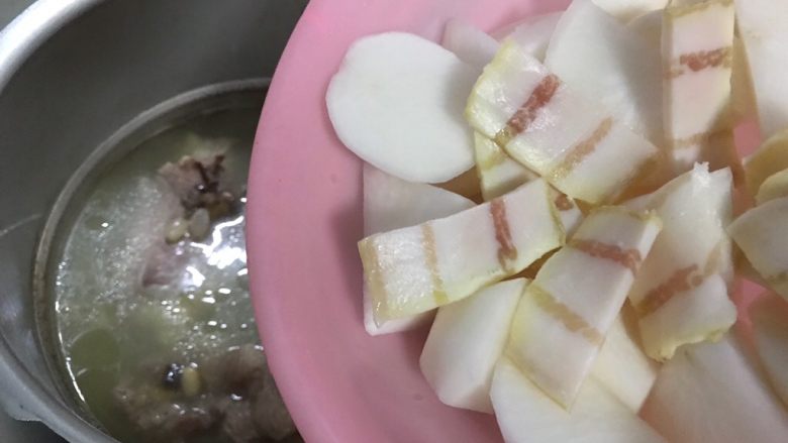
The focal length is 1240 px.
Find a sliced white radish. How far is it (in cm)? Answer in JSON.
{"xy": [458, 252], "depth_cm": 38.2}
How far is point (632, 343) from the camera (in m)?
0.393
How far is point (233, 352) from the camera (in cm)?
53.0
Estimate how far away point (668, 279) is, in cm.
38.5
